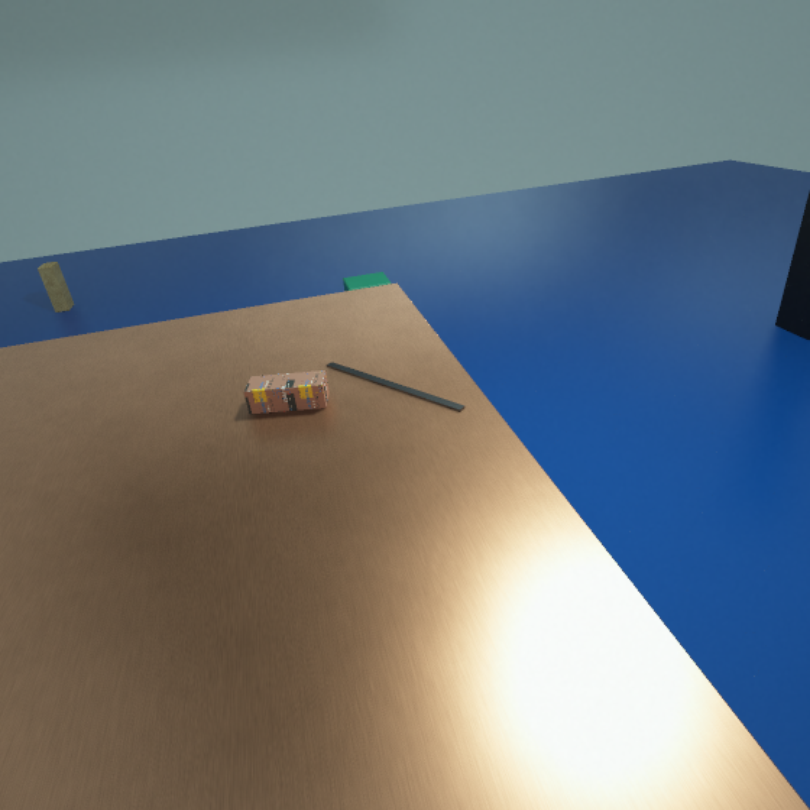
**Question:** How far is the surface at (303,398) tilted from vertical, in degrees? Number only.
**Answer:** 0

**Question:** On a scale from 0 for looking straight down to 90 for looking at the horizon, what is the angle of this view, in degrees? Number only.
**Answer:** 60

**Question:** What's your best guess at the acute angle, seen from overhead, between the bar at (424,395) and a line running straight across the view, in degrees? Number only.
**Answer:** 40

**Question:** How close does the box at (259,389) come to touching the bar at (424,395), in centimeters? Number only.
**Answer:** 5

